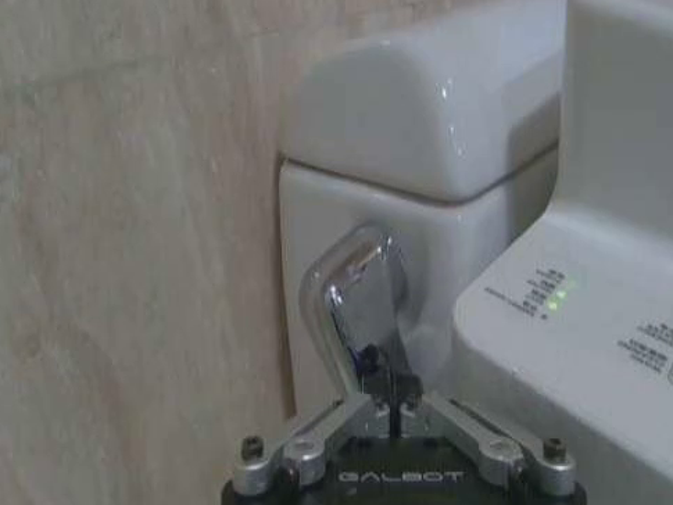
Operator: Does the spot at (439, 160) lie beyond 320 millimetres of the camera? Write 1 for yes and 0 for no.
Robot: 0
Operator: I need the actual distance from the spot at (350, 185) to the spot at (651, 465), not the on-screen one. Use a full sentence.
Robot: The distance from the spot at (350, 185) to the spot at (651, 465) is 216 millimetres.
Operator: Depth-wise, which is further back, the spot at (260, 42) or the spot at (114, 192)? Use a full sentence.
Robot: Of the two, the spot at (260, 42) and the spot at (114, 192), the farther is the spot at (260, 42).
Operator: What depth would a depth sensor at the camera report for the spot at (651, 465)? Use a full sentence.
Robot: Along the camera's viewing axis, the spot at (651, 465) is 129 millimetres out.
